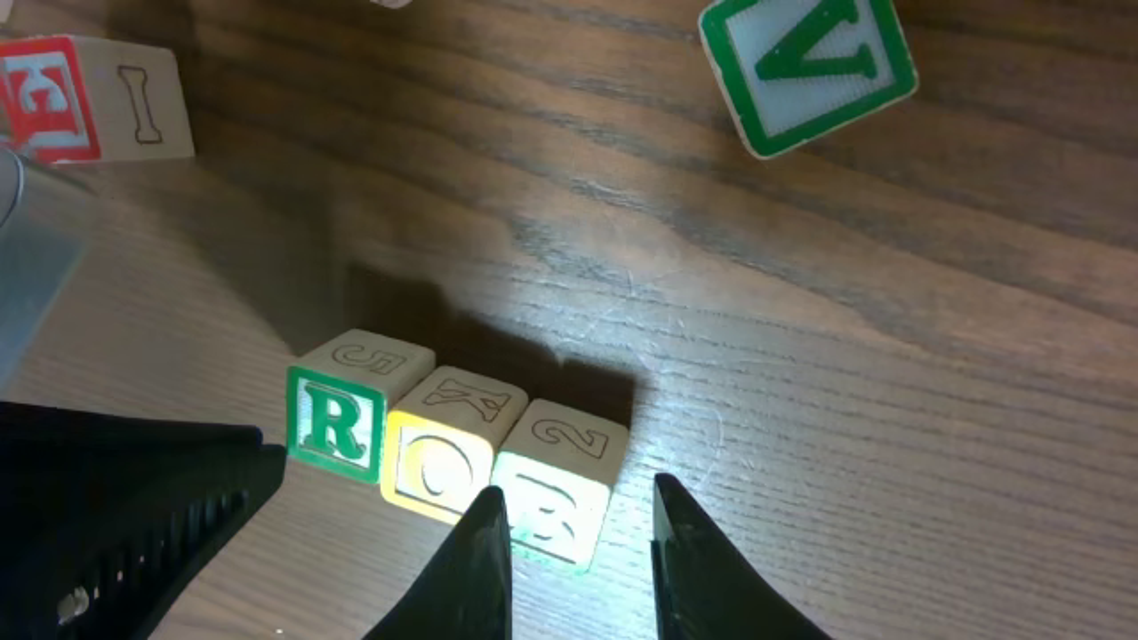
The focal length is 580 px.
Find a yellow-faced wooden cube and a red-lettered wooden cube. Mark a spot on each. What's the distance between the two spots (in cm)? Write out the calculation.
Yellow-faced wooden cube: at (452, 418), depth ≈ 14.8 cm
Red-lettered wooden cube: at (89, 88), depth ≈ 14.4 cm
Gap across the image ≈ 12.4 cm
Depth gap = 14.8 - 14.4 = 0.4 cm
Distance = sqrt(gap across the image^2 + depth gap^2) = sqrt(12.4^2 + 0.4^2) = 12.4 cm
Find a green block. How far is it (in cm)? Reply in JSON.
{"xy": [811, 61], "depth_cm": 10.2}
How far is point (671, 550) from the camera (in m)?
0.07
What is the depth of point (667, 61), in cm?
13.6
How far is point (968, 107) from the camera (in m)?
0.12
